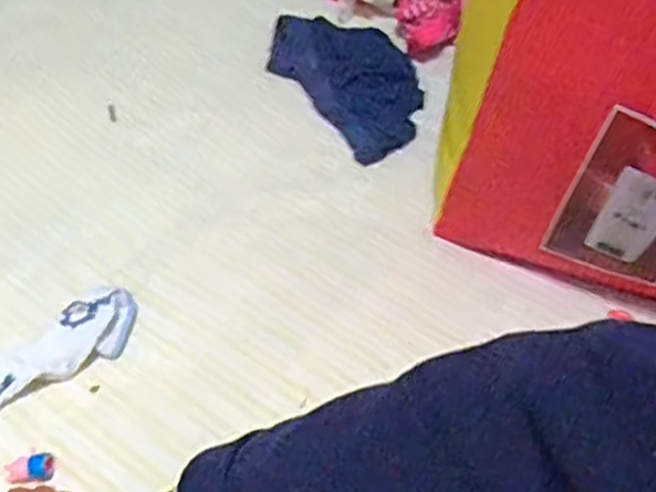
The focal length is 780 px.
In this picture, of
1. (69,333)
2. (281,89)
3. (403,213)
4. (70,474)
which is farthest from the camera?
(281,89)

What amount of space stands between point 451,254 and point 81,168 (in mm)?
348

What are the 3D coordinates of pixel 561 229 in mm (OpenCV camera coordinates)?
(178, -12, 606)

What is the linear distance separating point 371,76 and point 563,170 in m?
0.247

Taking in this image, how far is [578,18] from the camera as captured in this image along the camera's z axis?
0.495 m

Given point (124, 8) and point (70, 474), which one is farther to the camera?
point (124, 8)

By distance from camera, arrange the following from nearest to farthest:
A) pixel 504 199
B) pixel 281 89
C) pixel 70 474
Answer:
pixel 70 474 → pixel 504 199 → pixel 281 89

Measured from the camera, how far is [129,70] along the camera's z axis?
2.611ft

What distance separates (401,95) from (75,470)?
46.4cm

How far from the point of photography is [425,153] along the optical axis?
75.1 centimetres

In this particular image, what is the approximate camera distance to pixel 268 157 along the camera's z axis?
29.49 inches

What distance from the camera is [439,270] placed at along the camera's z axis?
671 mm

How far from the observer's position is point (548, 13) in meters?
0.505

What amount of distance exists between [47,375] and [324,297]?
0.226 metres

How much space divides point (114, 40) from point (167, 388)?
0.409 m

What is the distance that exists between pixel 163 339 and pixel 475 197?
28.1 centimetres

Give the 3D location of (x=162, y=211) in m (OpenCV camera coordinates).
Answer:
(-0.149, -0.031, 0.697)

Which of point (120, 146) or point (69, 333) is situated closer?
point (69, 333)

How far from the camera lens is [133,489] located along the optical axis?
528mm

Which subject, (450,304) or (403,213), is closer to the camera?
(450,304)

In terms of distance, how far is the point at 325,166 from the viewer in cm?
74.0

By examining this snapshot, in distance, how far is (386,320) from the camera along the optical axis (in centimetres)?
63.4

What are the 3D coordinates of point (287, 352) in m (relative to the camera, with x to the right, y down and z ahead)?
(-0.032, 0.083, 0.606)
